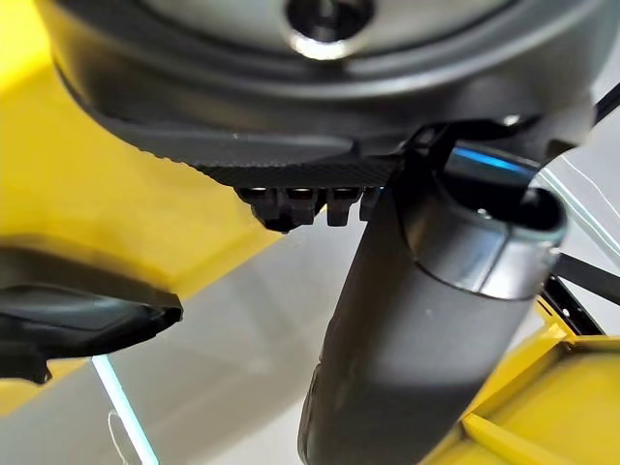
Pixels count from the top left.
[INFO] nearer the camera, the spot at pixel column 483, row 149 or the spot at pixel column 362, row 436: The spot at pixel column 483, row 149
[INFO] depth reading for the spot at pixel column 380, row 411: 7.1 cm
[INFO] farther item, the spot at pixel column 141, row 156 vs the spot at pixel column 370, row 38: The spot at pixel column 141, row 156
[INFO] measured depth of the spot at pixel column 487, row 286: 5.3 cm
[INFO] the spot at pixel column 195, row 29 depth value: 3.9 cm
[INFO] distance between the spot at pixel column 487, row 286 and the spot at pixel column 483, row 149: 2.4 cm
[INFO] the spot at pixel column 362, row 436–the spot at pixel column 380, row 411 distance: 1.4 cm
